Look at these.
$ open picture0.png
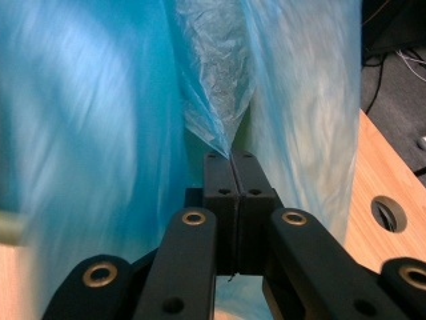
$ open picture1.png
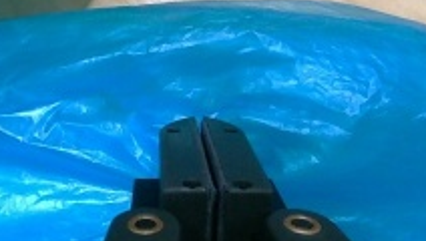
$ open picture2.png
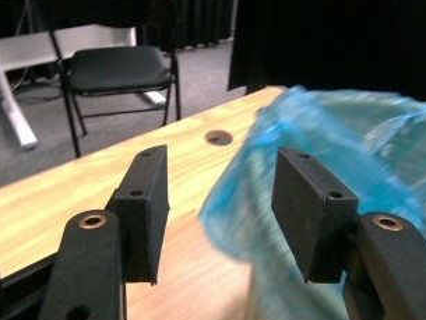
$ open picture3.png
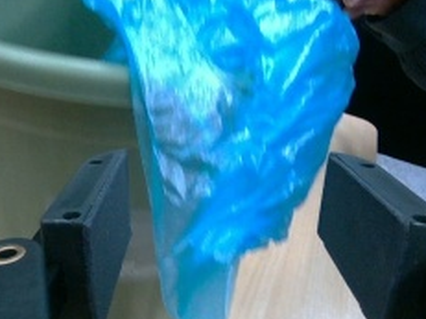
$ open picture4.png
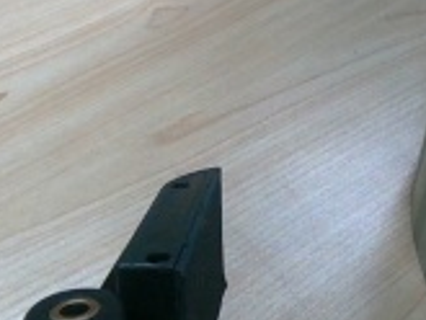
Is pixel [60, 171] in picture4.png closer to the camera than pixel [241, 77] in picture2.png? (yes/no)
yes
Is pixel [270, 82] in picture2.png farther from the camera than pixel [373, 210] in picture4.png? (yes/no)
yes
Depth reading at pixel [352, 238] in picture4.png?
179 mm
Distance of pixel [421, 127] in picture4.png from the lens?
205 mm
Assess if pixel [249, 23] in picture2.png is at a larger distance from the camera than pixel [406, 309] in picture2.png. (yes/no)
yes
